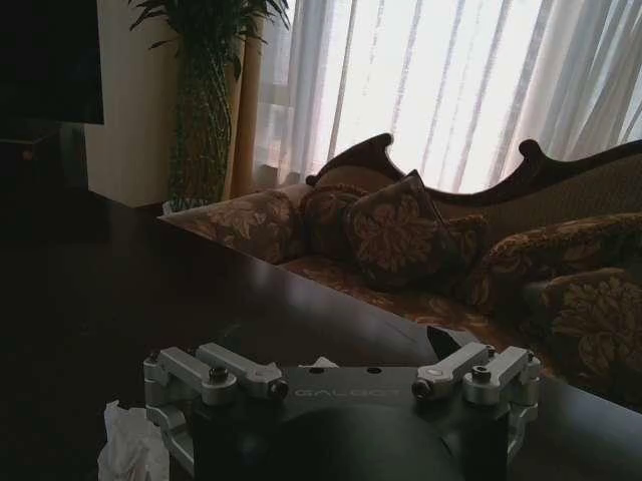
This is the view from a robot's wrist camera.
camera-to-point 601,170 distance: 1.3 metres.
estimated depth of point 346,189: 1.5 metres.
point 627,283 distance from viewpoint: 1.0 metres.
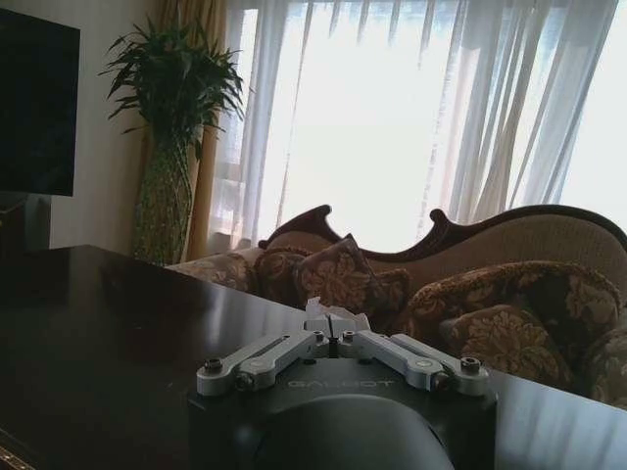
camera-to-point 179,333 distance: 0.5 metres.
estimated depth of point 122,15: 2.5 metres.
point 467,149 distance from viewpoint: 2.2 metres.
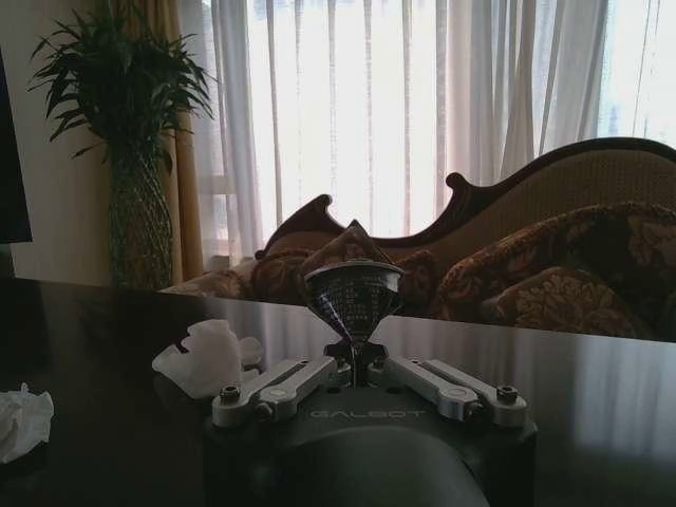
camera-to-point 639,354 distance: 0.3 metres.
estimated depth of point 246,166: 2.5 metres.
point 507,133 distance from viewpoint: 2.0 metres.
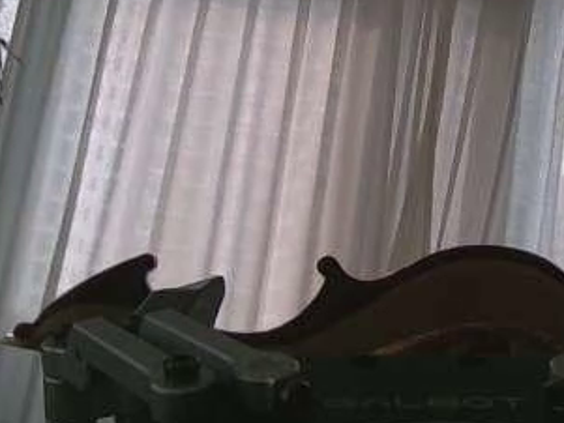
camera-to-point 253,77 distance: 2.9 metres.
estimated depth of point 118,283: 2.3 metres.
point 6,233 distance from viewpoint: 3.0 metres.
